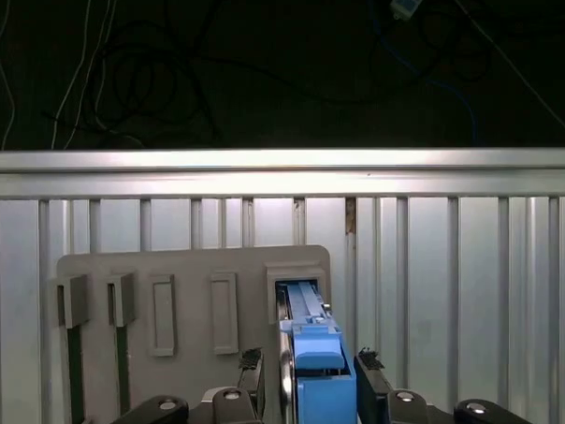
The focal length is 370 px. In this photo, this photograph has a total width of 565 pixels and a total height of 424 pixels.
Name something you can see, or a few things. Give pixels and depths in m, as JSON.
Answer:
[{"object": "ribbed table", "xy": [444, 298], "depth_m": 0.290}, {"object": "dark green strip", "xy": [71, 363], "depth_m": 0.266}, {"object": "grey holder", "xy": [193, 280], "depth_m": 0.275}]

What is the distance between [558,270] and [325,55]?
3.233 feet

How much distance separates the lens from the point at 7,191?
282 millimetres

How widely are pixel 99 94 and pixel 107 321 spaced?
1.054 metres

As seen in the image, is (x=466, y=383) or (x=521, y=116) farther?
(x=521, y=116)

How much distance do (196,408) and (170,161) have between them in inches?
8.25

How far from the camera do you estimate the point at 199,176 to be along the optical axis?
11.30 inches

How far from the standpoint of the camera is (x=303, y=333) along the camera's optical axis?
0.131 metres

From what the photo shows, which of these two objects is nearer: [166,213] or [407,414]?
[407,414]

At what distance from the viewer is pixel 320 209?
0.289 meters

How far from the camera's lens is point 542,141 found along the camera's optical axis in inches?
45.03

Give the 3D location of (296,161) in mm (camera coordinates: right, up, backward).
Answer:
(11, 39, -287)

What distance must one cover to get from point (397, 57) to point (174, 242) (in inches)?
42.11

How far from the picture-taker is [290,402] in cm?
12.8

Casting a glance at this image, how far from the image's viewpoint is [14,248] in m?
0.282

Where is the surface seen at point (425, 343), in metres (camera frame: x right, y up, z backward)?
(0.112, -0.103, -0.289)

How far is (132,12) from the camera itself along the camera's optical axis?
1.121 meters

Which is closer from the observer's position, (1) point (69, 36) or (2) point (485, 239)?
(2) point (485, 239)
